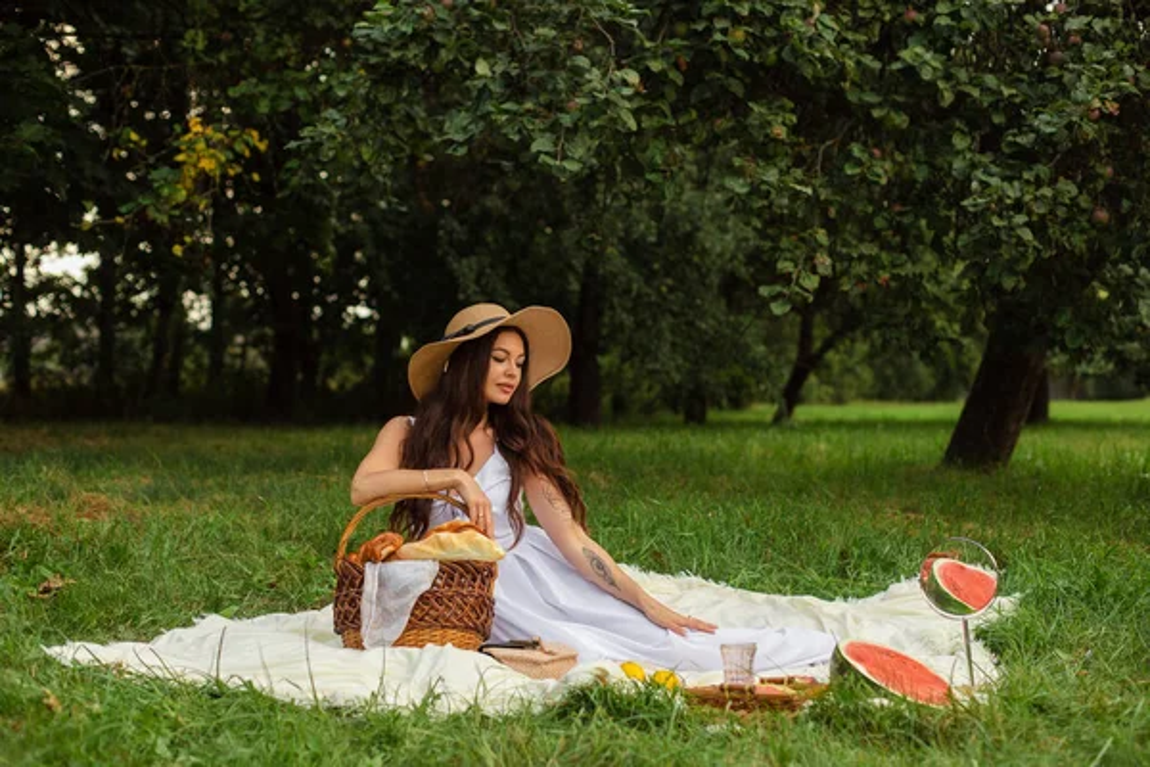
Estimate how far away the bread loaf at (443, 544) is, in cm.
440.2
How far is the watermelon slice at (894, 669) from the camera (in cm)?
388.3
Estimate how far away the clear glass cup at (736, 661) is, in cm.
400.0
